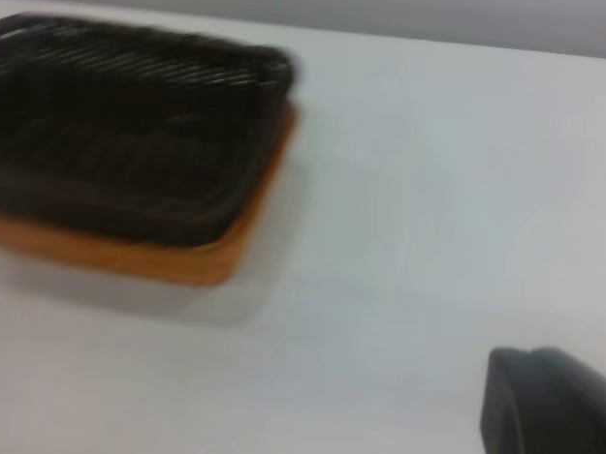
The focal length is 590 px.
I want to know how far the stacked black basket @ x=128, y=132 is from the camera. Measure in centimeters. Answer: 58.2
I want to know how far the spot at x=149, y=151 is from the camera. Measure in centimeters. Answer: 56.4
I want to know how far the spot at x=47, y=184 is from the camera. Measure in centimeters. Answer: 39.8
